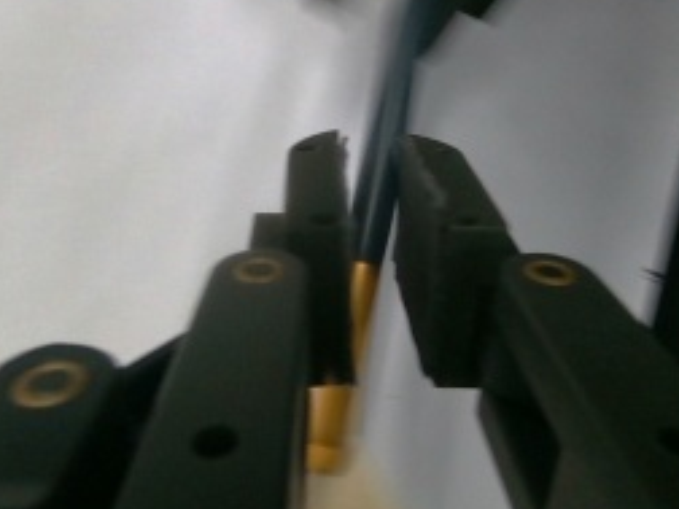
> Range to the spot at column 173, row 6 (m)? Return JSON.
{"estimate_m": 0.158}
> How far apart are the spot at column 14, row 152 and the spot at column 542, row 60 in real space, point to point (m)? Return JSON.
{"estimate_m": 0.147}
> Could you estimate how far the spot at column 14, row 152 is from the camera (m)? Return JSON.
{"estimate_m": 0.148}
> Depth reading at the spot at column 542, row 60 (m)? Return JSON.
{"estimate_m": 0.168}
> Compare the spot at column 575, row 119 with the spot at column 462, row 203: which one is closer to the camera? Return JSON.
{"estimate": "spot at column 462, row 203"}
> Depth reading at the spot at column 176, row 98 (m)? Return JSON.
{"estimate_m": 0.154}
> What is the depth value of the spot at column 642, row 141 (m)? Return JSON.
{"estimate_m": 0.168}
